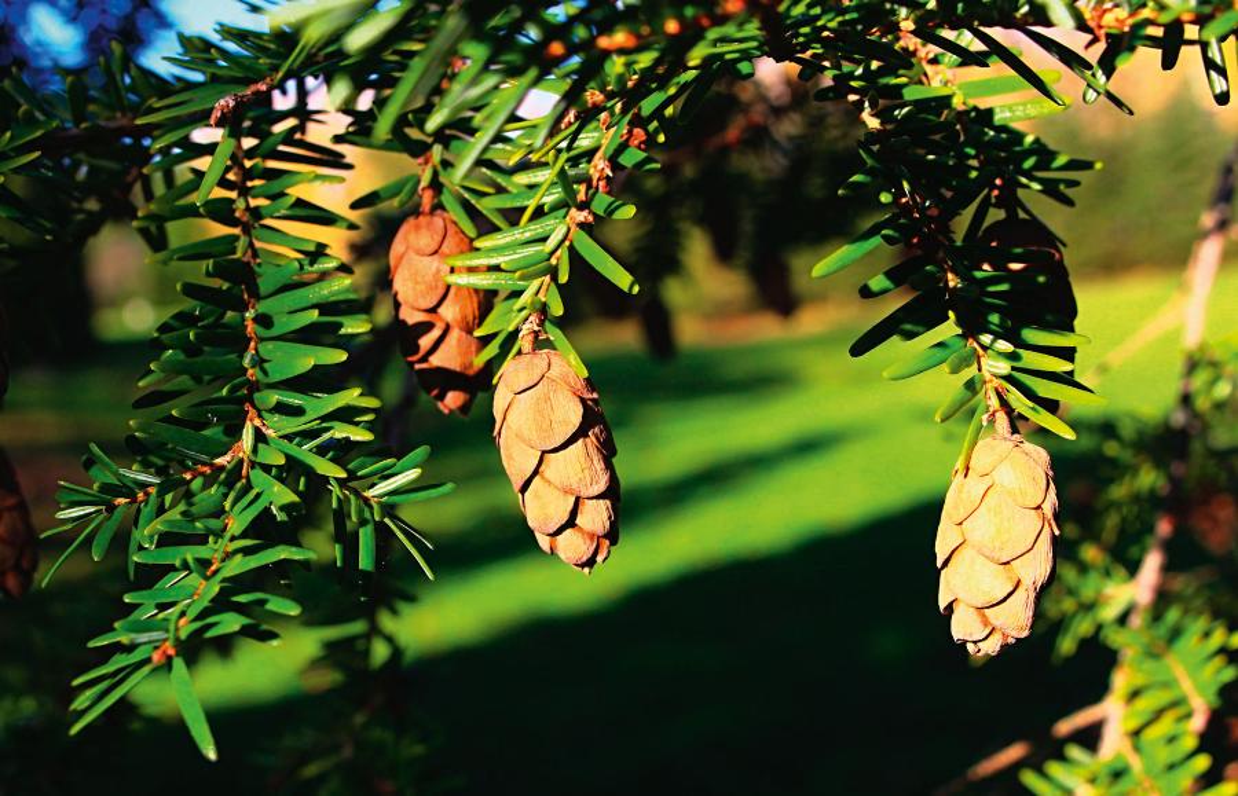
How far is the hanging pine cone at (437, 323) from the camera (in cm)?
28.6
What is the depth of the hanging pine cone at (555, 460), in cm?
26.5
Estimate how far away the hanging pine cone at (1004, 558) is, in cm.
26.0
